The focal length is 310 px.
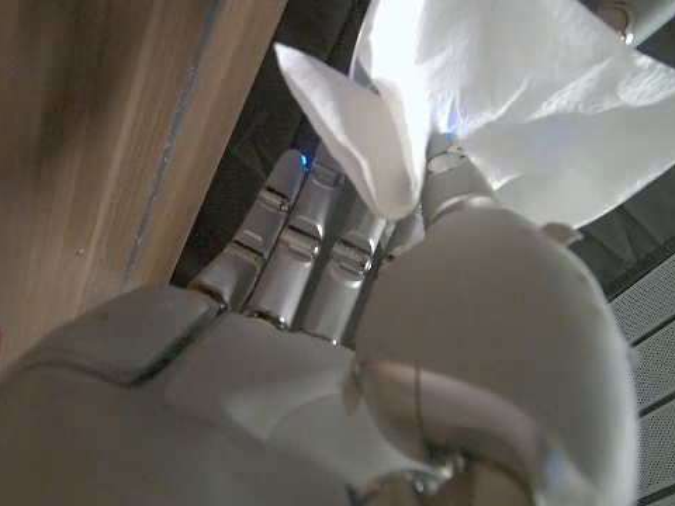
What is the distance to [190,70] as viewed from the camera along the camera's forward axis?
0.26 metres

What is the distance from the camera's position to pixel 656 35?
17.94 inches

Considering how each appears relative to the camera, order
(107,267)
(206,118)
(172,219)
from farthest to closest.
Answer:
(172,219)
(206,118)
(107,267)

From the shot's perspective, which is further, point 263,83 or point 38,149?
point 263,83

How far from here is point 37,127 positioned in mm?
140

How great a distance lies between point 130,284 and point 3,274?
0.26 m

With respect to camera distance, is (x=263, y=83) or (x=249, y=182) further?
(x=249, y=182)

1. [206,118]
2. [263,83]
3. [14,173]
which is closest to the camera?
[14,173]

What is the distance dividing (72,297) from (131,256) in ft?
0.33

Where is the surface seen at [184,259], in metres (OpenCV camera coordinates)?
(-0.338, 0.014, 0.695)

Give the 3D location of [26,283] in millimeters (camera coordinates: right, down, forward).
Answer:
(-187, 17, 188)

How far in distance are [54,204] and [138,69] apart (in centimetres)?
8.8

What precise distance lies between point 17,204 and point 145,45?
10.6cm

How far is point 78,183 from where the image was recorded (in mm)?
190

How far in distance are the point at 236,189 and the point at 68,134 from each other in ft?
1.48

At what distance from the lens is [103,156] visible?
0.20 metres

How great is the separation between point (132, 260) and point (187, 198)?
137 mm

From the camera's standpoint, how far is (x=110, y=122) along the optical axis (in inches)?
7.53

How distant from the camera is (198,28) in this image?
24.0 centimetres

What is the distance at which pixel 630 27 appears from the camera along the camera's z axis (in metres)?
0.13

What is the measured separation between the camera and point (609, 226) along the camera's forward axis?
1.999 ft

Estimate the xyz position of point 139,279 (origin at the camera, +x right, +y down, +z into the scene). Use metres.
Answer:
(-0.279, 0.035, 0.441)

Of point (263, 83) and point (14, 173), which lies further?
point (263, 83)
